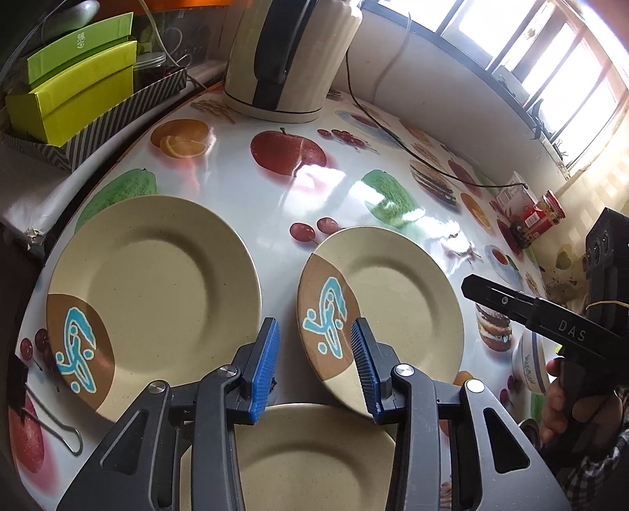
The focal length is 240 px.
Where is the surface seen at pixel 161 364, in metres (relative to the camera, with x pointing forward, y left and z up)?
(0.106, 0.084, -0.056)

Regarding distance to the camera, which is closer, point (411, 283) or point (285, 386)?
point (285, 386)

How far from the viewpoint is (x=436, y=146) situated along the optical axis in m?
0.424

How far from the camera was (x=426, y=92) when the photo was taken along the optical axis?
1.216 ft

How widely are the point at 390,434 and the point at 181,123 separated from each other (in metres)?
0.351

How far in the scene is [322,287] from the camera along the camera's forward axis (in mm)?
153

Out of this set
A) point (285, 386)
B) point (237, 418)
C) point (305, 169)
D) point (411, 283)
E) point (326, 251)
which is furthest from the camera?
point (305, 169)

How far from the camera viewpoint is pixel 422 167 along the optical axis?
334 millimetres

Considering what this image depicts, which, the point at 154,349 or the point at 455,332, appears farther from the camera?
the point at 455,332

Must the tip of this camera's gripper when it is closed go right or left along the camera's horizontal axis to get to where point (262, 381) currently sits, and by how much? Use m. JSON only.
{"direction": "left", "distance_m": 0.018}

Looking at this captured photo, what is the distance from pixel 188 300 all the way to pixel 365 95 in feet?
1.652

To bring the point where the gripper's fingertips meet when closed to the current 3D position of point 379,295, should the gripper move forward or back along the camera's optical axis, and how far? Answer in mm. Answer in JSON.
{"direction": "forward", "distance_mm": 44}

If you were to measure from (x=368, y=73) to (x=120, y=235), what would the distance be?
50.1 cm

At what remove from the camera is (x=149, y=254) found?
13.1cm

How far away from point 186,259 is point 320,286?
88 mm

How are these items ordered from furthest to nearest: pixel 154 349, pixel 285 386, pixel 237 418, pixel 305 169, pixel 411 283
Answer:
pixel 305 169
pixel 411 283
pixel 285 386
pixel 154 349
pixel 237 418

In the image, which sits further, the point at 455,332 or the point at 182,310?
the point at 455,332

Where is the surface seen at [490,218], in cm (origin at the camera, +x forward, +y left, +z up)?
(35.6, -33.0, 8.5)

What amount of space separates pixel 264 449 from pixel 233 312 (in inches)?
3.24

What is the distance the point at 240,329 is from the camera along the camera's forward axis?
0.408ft

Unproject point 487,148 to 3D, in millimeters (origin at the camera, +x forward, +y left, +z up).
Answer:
(427, -427, 282)

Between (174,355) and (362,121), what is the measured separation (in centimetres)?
40.3

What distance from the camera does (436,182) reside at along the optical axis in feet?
1.073

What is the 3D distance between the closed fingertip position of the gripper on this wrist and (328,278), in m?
0.039

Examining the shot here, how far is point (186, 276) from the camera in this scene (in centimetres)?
13.4

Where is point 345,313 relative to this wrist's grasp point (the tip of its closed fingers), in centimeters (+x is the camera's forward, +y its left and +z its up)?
(2.6, -2.2, 0.2)

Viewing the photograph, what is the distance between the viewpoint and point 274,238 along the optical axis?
0.585 ft
